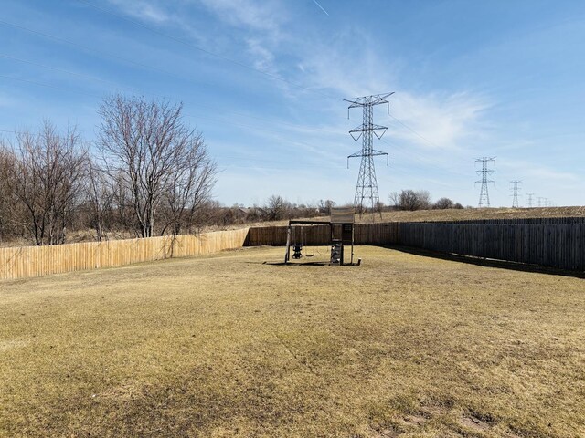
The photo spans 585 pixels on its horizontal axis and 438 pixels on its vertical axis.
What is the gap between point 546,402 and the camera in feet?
12.6

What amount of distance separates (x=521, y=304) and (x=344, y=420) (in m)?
6.70

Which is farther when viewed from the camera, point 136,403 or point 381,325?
point 381,325

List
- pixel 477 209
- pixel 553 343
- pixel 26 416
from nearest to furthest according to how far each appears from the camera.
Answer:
1. pixel 26 416
2. pixel 553 343
3. pixel 477 209

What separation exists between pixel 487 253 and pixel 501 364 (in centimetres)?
1593

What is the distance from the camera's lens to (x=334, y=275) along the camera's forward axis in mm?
13867

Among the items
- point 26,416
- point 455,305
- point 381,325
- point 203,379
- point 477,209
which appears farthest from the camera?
point 477,209

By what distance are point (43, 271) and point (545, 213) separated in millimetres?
36269

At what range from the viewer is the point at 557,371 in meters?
4.63

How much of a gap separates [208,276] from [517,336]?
977cm

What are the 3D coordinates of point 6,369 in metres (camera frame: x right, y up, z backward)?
(-3.57, -1.88, -4.86)

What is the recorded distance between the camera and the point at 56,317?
756 cm

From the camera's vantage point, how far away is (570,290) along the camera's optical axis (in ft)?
33.6

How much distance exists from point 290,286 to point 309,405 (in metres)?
7.15

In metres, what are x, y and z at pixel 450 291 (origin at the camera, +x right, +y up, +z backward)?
(4.11, -1.90, -10.14)

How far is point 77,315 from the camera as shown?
25.2 feet

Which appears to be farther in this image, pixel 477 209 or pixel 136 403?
pixel 477 209

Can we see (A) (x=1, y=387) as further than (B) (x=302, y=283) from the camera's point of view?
No

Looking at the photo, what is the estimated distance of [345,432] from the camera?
337cm

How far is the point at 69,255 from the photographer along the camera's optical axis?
54.9 feet

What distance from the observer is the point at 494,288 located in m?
10.5

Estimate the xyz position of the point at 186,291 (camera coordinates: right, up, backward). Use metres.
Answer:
(-2.83, -1.94, -10.40)

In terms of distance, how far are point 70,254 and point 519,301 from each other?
16730 millimetres
